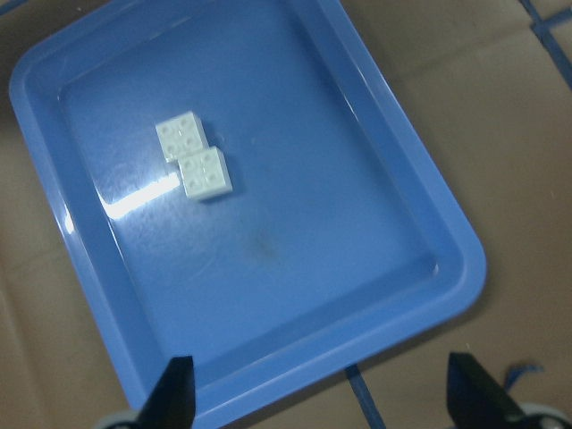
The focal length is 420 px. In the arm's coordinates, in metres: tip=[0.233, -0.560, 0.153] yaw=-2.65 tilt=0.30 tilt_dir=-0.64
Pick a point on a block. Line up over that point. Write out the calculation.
Block: at (203, 169)
Going straight down, the gripper lands at: (332, 324)
Error right in the image ≈ -0.093 m
Error up in the image ≈ 0.118 m
Image right, in the arm's axes = (cos(yaw), sin(yaw)) = (cos(-2.65), sin(-2.65)) = (-0.882, -0.472)
Image up, in the arm's axes = (-sin(yaw), cos(yaw)) = (0.472, -0.882)
Move = error right × image right + error up × image up = -0.093 × (-0.882, -0.472) + 0.118 × (0.472, -0.882) = (0.138, -0.060) m
Goal = tip + move = (0.233, -0.560) + (0.138, -0.060) = (0.371, -0.620) m
Distance to move = √(0.138² + (-0.060)²) = 0.150 m
Lined up already (within 0.02 m)? 0.150 ≥ 0.02, so no
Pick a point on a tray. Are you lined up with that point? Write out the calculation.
Tray: at (340, 249)
Going straight down, the gripper lands at: (332, 324)
Error right in the image ≈ 0.008 m
Error up in the image ≈ 0.056 m
Image right, in the arm's axes = (cos(yaw), sin(yaw)) = (cos(-2.65), sin(-2.65)) = (-0.882, -0.472)
Image up, in the arm's axes = (-sin(yaw), cos(yaw)) = (0.472, -0.882)
Move = error right × image right + error up × image up = 0.008 × (-0.882, -0.472) + 0.056 × (0.472, -0.882) = (0.019, -0.053) m
Goal = tip + move = (0.233, -0.560) + (0.019, -0.053) = (0.252, -0.613) m
Distance to move = √(0.019² + (-0.053)²) = 0.056 m
Lined up (within 0.02 m)? 0.056 ≥ 0.02, so no
